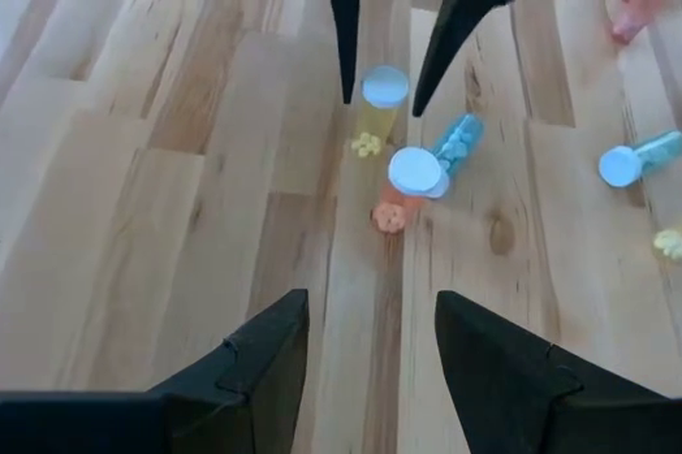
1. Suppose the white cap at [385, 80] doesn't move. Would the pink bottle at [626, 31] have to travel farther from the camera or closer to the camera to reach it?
Closer.
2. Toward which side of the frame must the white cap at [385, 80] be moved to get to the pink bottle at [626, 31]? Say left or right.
Right.
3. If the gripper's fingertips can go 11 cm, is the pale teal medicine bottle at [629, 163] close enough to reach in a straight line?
No.
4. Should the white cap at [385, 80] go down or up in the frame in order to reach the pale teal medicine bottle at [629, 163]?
Down.
